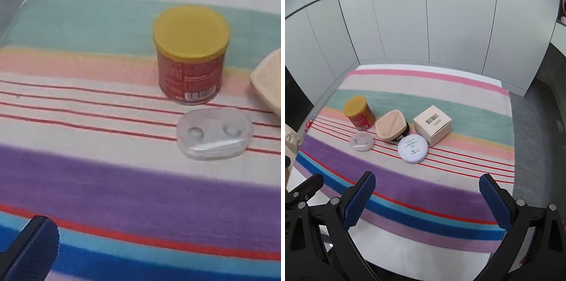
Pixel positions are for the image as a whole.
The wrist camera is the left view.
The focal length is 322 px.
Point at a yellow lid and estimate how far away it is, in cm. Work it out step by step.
Position in the image: (191, 31)
Opposite edges: (153, 33), (229, 33)
Size in the image = 229 - 153 = 76 px
True size ~ 5.5 cm
Distance = focal length * true size / size in the image = 322 * 5.5 / 76 = 23.3 cm
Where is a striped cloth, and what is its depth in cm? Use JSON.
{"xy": [136, 194], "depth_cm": 22.9}
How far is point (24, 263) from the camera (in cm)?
8.2
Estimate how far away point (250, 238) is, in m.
0.213
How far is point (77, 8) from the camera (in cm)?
32.8
